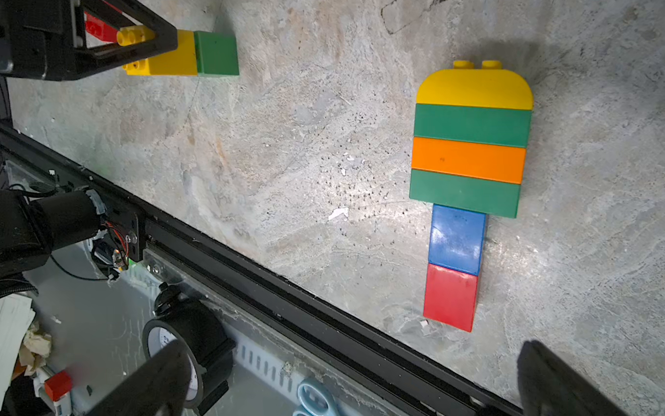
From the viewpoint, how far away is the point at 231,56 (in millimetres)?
289

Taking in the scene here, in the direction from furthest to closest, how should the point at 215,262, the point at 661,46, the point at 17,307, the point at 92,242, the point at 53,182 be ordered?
1. the point at 17,307
2. the point at 53,182
3. the point at 92,242
4. the point at 215,262
5. the point at 661,46

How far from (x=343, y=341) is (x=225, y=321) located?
154 millimetres

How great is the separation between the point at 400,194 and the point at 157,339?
13.18 inches

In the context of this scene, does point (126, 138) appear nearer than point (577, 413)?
No

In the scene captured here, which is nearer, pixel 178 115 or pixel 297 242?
pixel 297 242

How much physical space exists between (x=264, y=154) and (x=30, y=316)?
691 mm

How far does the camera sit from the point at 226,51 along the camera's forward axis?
0.284 m

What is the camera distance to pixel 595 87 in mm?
173

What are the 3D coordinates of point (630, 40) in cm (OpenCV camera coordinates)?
(15.8, -8.2, 15.9)

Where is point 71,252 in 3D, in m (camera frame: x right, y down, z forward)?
(-0.417, 0.063, 0.562)

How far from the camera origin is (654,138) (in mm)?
166

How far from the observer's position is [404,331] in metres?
0.282

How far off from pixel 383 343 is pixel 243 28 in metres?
0.283

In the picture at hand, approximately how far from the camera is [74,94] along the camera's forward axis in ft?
1.463

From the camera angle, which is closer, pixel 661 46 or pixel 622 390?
pixel 661 46

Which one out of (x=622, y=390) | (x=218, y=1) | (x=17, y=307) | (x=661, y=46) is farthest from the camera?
(x=17, y=307)

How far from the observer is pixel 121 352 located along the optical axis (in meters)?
0.561

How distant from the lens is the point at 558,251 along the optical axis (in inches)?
8.10

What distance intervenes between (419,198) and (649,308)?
0.473ft

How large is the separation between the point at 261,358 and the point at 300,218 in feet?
0.550

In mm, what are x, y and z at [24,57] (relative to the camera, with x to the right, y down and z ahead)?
(-144, -67, 157)

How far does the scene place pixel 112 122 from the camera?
419 mm
